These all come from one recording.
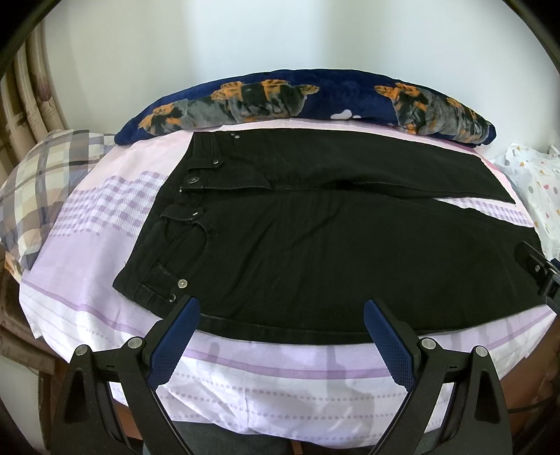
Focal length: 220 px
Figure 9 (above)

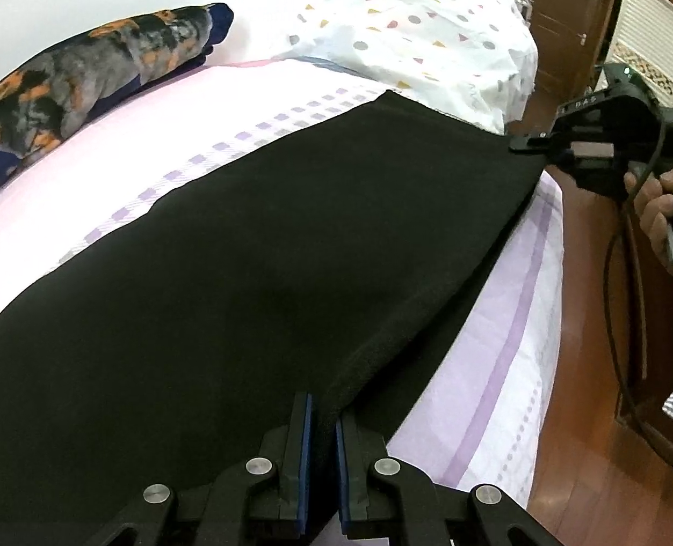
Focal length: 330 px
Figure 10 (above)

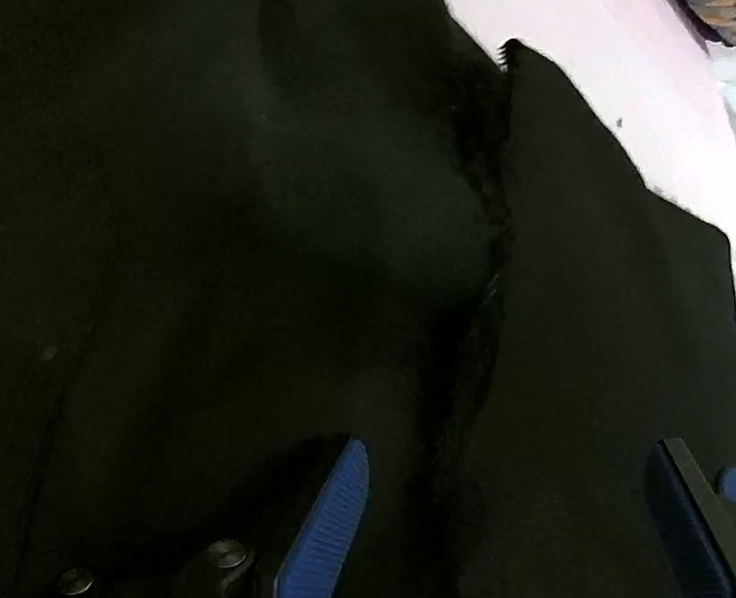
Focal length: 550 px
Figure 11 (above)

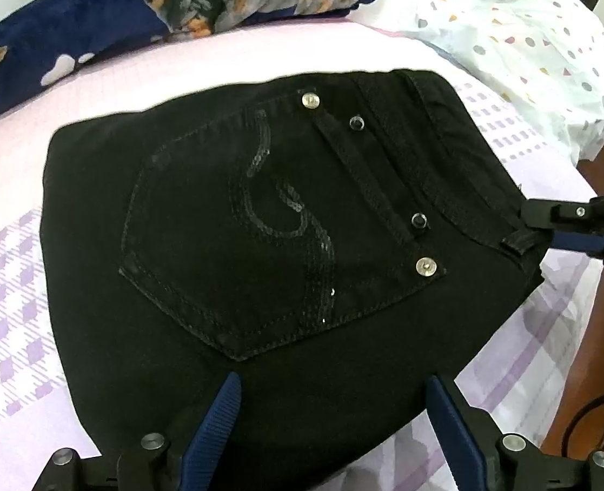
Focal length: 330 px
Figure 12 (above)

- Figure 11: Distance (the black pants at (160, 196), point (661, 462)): 11.3 cm
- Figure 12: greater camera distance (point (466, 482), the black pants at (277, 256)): The black pants at (277, 256)
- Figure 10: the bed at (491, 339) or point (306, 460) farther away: The bed at (491, 339)
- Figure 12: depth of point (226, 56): 34.2 cm
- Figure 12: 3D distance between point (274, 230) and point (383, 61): 37.0 cm
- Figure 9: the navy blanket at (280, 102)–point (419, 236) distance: 38.0 cm
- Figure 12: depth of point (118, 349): 11.8 cm
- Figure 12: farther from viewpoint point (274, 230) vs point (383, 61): Point (383, 61)
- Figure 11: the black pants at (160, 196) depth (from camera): 10.1 cm
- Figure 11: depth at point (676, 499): 8.6 cm
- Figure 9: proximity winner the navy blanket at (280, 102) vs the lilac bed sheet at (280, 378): The lilac bed sheet
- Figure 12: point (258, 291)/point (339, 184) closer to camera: Point (258, 291)
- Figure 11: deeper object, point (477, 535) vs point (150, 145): Point (477, 535)
